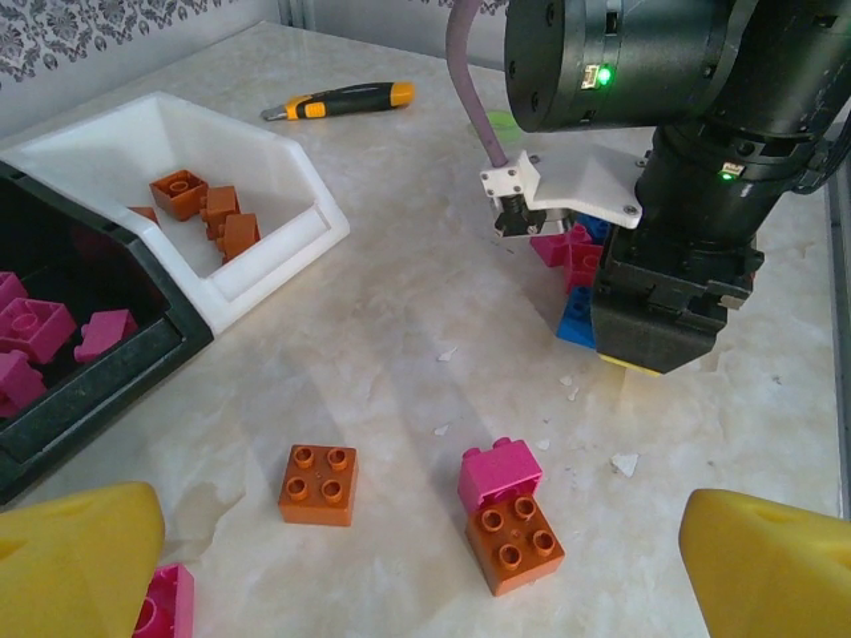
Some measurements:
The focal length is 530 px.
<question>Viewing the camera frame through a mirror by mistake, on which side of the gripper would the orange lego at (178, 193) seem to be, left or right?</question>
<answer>right</answer>
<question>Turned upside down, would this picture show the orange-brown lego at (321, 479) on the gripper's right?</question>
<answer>yes</answer>
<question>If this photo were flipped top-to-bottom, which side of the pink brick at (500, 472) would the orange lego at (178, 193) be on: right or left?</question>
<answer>left</answer>
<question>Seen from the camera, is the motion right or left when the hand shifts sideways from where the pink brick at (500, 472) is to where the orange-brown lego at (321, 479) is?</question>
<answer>left</answer>
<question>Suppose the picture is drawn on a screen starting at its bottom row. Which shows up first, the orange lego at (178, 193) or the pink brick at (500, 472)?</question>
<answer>the pink brick</answer>
